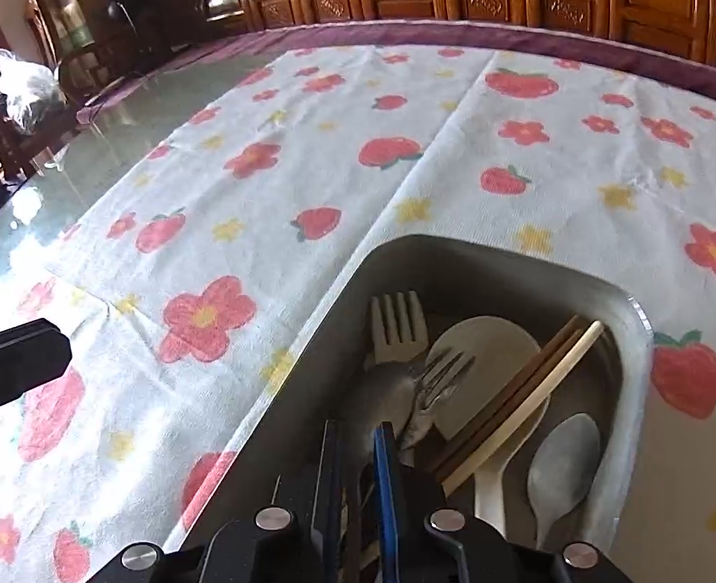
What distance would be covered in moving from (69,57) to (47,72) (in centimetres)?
22.4

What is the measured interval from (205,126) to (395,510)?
49.2 cm

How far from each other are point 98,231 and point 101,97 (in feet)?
3.986

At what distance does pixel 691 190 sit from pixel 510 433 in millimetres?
261

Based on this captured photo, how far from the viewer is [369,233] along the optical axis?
27.4 cm

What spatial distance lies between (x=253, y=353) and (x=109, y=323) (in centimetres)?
12.9

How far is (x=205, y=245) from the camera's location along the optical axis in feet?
0.992

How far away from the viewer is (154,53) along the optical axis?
1366 millimetres

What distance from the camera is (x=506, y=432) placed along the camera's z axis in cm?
15.3

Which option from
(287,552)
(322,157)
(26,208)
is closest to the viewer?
(287,552)

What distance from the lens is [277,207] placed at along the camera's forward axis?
314 millimetres

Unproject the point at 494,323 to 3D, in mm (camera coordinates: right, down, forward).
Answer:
(58, 13, 177)

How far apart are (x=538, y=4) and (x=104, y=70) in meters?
1.467

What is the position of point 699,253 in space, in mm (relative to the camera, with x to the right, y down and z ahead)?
(222, -31, 214)

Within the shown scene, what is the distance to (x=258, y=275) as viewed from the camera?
0.269m

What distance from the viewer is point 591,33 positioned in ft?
2.698

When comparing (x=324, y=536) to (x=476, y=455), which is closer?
(x=324, y=536)

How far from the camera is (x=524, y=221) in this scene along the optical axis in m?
0.256

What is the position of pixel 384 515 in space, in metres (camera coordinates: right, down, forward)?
(0.006, 0.046, 0.081)

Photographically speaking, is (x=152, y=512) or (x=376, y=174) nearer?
(x=152, y=512)

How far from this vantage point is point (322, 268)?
261 millimetres

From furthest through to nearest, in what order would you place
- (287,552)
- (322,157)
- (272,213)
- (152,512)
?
(322,157)
(272,213)
(152,512)
(287,552)
